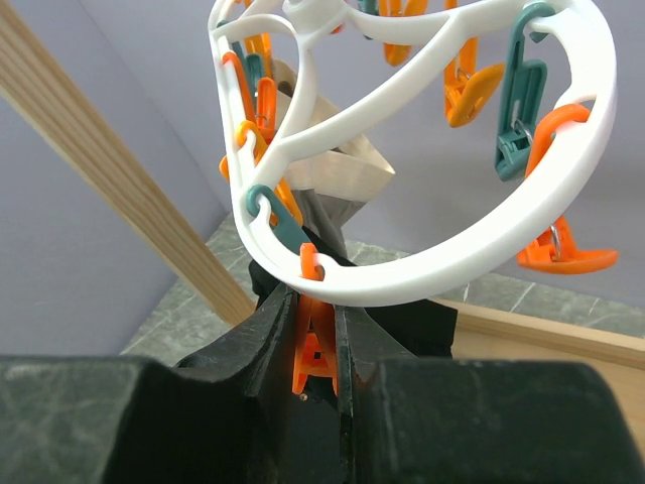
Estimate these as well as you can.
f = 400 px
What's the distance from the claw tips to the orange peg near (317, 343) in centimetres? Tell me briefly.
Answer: 2.2 cm from the fingertips.
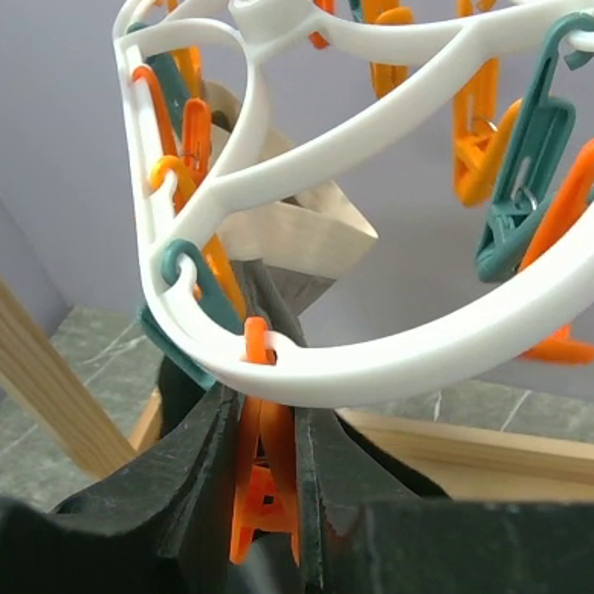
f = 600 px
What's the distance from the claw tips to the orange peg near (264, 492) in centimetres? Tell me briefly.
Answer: 2.3 cm from the fingertips.
